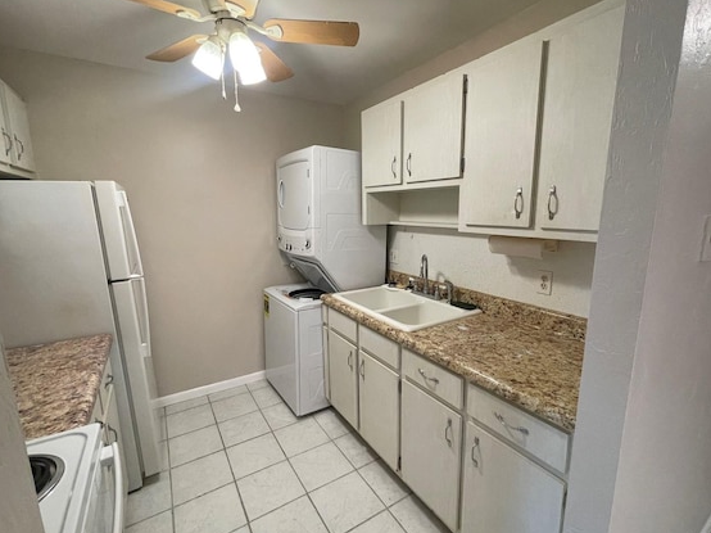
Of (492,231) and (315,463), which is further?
(315,463)

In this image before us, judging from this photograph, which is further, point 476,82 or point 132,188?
point 132,188

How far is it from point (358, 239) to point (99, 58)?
74.8 inches

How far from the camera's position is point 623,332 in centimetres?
70

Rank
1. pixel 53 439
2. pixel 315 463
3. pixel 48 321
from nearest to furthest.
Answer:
pixel 53 439 < pixel 48 321 < pixel 315 463

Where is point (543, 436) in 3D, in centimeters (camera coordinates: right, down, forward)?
(57, 51, 99)

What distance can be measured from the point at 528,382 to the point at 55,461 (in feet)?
4.33

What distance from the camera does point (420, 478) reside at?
60.6 inches

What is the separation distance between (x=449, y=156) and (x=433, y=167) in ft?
0.38

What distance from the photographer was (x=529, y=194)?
134 cm

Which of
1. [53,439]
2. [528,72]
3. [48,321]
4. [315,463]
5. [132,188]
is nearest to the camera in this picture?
[53,439]

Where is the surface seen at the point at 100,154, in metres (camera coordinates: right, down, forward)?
(-1.59, -0.70, 2.21)

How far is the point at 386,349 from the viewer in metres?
1.67

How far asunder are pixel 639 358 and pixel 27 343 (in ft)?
7.45

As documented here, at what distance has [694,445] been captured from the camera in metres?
1.13

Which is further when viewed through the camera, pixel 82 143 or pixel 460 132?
pixel 82 143

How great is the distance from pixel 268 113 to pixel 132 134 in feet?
3.05

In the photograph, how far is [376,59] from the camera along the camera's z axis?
7.04ft

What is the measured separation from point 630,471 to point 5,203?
2.36 meters

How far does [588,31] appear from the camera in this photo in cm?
111

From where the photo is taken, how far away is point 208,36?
1426 millimetres

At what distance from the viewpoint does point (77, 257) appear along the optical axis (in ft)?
5.21

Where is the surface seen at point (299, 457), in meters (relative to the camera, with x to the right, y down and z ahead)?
(-0.32, 1.13, 2.01)
